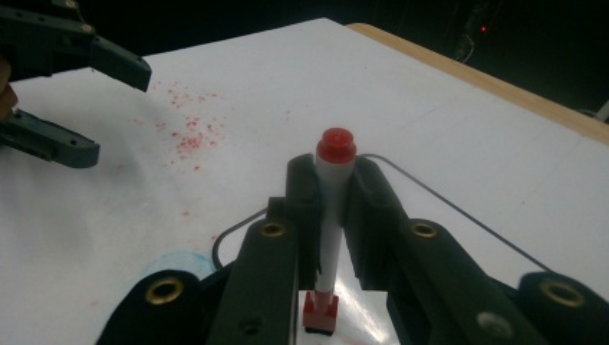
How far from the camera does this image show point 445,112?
33.0 cm

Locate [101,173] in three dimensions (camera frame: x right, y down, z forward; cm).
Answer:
(-15.1, 0.0, 23.1)

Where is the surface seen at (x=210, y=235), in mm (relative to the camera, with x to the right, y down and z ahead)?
(-59, 39, 200)

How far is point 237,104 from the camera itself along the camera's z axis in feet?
1.025

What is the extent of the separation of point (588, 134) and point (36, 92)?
22.81 inches

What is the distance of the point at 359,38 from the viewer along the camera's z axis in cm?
46.4

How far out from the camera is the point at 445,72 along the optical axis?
435mm

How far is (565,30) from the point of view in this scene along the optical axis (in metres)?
1.308

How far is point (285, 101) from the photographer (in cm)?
32.2

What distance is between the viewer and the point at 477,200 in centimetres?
24.0

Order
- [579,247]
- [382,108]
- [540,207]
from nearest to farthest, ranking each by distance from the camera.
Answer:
[579,247] → [540,207] → [382,108]

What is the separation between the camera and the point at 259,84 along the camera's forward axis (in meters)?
0.344

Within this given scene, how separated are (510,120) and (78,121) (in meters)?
0.423

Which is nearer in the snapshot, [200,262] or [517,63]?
[200,262]

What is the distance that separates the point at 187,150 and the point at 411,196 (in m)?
0.182

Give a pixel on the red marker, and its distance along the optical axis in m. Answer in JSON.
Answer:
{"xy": [332, 209], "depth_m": 0.097}

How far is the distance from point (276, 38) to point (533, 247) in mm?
387

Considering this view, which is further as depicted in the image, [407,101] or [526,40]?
[526,40]
